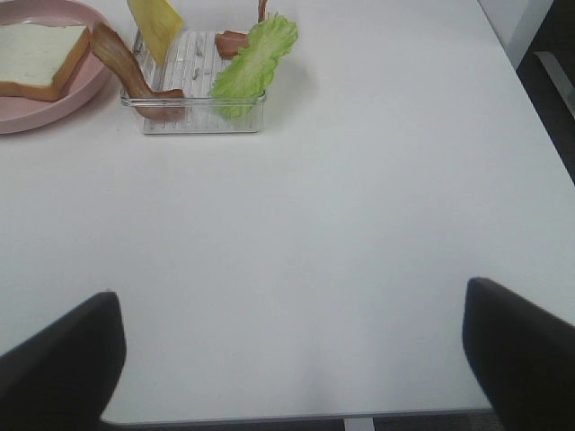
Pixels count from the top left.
Q: Were the photo reflected across its vertical midline, where would the plate at <21, 112> end up, right or left?
A: right
Q: To keep the part of the plate at <21, 112> in the shot while discarding one half, right or left, which half goes?
A: right
